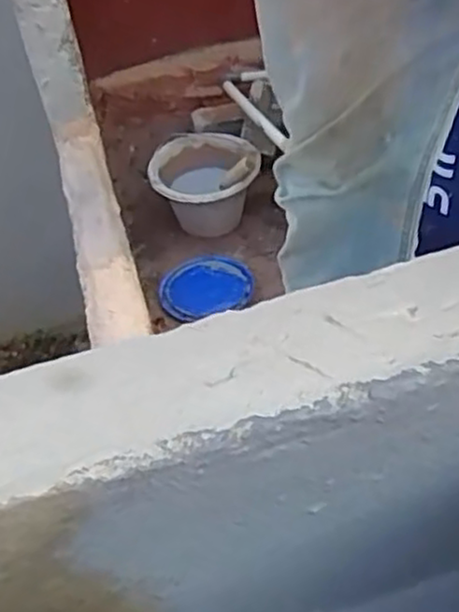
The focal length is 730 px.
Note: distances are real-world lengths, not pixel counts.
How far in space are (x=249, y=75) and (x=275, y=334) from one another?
160.9 centimetres

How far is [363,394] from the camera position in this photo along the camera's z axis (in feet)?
1.163

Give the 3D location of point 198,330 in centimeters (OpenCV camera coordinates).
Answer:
(-1.7, 1.3, 39.4)

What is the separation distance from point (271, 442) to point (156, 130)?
1.762 m

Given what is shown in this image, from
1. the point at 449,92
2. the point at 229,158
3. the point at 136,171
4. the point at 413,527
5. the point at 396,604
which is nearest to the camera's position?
the point at 413,527

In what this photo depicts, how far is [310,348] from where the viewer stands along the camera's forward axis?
37.8 cm

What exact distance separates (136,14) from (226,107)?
32.8 cm

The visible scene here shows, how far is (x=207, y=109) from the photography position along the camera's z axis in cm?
190.2

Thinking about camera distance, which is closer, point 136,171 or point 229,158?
point 229,158

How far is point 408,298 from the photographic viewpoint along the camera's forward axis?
1.299 feet

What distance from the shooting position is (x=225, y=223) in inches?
66.38

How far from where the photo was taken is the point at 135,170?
1.910 metres

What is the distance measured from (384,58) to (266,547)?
362 mm

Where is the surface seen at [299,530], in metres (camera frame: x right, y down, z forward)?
(0.040, 0.127, 0.417)

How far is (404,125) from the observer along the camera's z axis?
0.575 metres

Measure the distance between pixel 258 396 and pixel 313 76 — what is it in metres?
0.314

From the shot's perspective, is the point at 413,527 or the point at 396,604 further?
the point at 396,604

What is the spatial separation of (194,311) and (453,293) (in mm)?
1141

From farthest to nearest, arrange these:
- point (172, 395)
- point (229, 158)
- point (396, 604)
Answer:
point (229, 158)
point (396, 604)
point (172, 395)

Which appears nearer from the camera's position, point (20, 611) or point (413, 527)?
point (20, 611)

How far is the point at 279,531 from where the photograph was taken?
1.349ft

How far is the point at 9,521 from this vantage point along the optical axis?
1.079 ft

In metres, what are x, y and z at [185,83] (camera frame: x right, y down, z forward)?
(-0.121, -0.612, 1.979)
